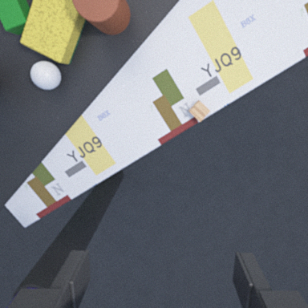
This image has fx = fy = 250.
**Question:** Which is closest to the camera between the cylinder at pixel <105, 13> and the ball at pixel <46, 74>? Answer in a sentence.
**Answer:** Pretty sure it's the cylinder.

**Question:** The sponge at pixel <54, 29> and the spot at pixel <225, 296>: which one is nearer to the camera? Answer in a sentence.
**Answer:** It looks like the sponge at pixel <54, 29> is nearer.

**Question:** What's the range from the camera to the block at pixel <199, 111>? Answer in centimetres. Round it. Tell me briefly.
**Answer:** About 40 centimetres from the camera.

